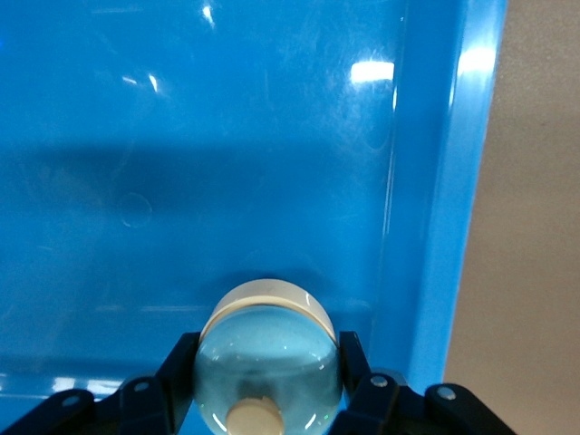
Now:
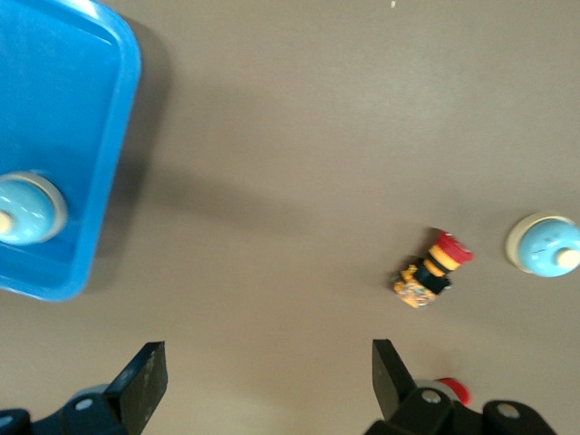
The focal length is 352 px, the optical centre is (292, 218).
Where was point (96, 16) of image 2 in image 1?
out of view
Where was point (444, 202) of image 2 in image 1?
out of view
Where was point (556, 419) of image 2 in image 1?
out of view
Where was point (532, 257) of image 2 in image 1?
out of view
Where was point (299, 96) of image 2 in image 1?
out of view
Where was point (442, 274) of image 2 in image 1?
out of view
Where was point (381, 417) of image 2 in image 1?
on the gripper
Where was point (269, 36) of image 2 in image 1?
out of view
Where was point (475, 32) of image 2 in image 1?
out of view
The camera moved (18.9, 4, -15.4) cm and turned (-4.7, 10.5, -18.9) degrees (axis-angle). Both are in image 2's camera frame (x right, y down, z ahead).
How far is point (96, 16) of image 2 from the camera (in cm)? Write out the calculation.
In image 1: out of view, so can't triangulate
Estimated depth ≈ 24.9 cm
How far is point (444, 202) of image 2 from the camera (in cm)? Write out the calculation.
In image 1: out of view, so can't triangulate
Estimated depth ≈ 34.3 cm
